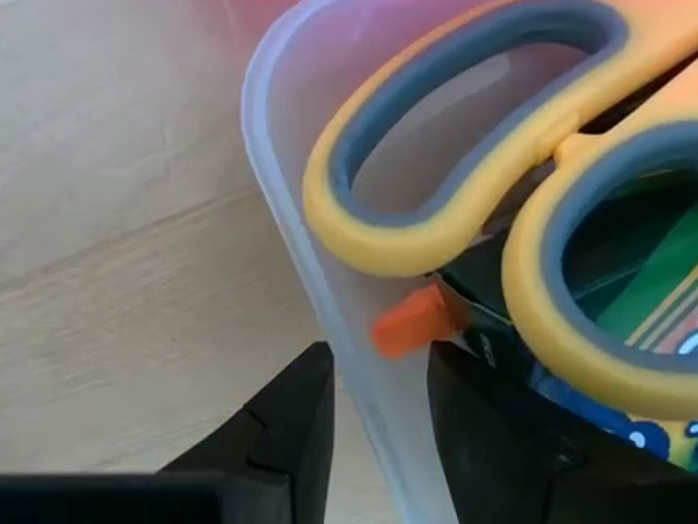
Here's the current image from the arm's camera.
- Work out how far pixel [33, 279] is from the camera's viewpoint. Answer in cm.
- 10.4 cm
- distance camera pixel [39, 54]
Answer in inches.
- 3.8 in
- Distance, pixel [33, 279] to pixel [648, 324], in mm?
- 111 mm
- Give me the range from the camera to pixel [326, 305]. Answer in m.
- 0.115 m
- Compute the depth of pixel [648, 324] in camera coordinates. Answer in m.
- 0.078 m
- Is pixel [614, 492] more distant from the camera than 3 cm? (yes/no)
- Yes
